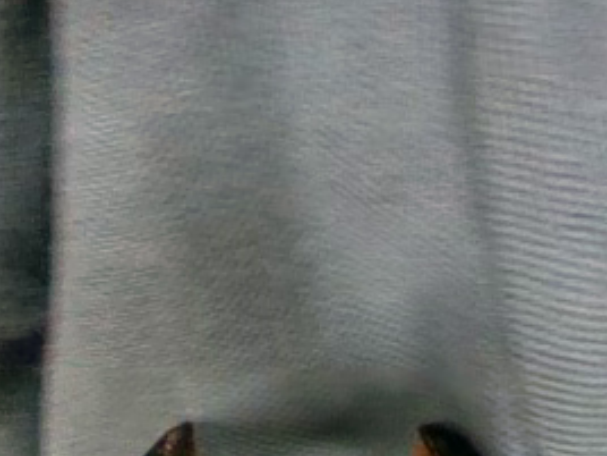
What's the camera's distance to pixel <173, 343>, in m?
0.099 m.
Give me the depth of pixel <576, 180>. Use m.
0.077 m.
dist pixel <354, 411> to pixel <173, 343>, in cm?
2.6 cm.
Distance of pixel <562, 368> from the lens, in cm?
8.3 cm.
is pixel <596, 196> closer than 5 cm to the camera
No.
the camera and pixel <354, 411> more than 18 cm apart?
No.
